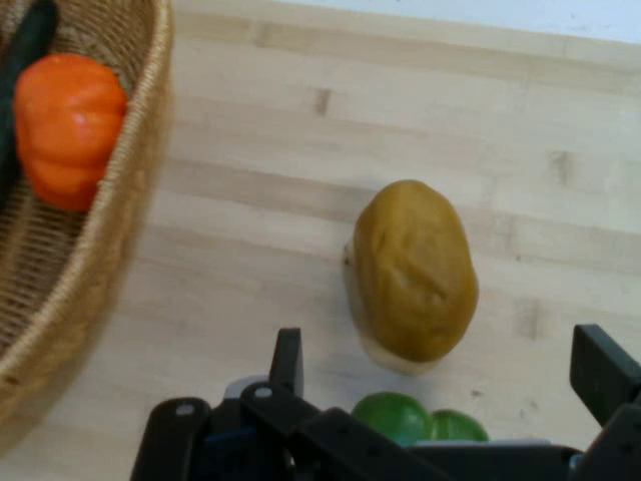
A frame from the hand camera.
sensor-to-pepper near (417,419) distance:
25.1 cm
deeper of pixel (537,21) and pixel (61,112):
pixel (537,21)
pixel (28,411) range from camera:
32.4 cm
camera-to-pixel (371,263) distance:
29.3 cm
